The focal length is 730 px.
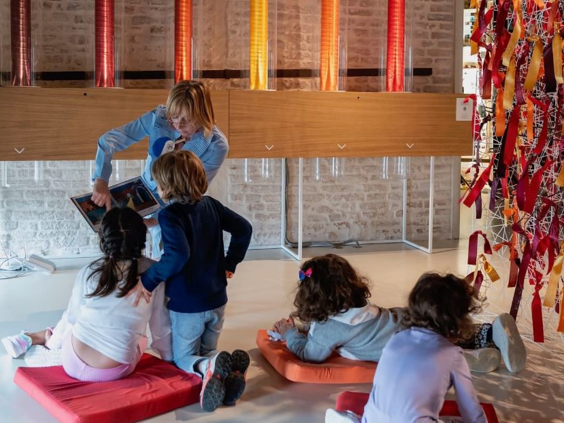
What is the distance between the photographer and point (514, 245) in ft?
11.4

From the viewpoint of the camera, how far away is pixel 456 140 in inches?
233

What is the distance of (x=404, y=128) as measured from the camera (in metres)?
5.79

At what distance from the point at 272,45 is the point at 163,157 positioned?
2.74m

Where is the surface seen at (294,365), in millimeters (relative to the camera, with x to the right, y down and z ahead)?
(57, 676, 3195)

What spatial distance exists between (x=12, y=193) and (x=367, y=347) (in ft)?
11.3

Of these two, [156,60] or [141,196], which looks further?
[156,60]

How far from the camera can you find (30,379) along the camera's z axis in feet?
9.82

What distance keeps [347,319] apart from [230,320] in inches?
47.2

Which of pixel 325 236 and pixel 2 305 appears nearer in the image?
pixel 2 305

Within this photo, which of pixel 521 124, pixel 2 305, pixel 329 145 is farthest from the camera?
pixel 329 145

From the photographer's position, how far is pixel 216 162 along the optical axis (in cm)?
362

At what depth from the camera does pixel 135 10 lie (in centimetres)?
564

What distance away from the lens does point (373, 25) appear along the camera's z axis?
20.5 feet

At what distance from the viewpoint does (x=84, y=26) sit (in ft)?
18.1

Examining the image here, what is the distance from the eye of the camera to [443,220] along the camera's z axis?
6.74m

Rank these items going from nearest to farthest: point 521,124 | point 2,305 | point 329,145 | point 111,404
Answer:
point 111,404 < point 521,124 < point 2,305 < point 329,145

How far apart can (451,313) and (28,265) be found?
379 cm

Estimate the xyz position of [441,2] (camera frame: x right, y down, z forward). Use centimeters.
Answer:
(141, -185, 646)

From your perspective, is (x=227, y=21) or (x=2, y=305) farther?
(x=227, y=21)

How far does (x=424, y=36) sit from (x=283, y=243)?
7.25ft

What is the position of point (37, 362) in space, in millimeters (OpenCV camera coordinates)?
(-1119, 694, 3320)

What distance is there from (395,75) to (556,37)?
292 cm
